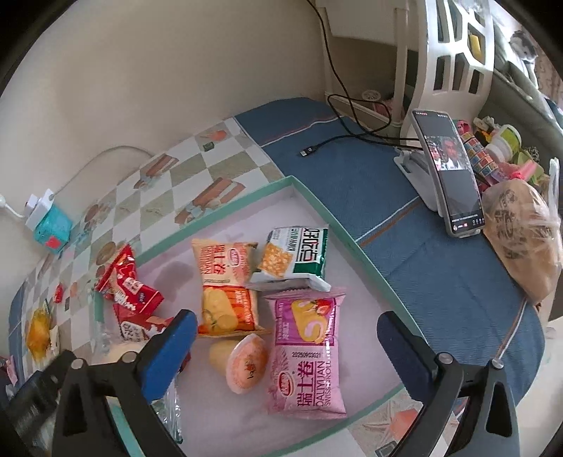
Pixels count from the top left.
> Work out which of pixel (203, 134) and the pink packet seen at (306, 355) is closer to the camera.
the pink packet seen at (306, 355)
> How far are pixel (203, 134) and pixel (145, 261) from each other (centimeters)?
28.8 cm
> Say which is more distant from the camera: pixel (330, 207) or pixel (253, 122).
pixel (253, 122)
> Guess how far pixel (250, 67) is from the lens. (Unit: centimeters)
33.8 cm
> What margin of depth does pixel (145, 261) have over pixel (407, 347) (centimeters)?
14.6 cm
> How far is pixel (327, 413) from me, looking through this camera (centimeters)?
12.0 cm
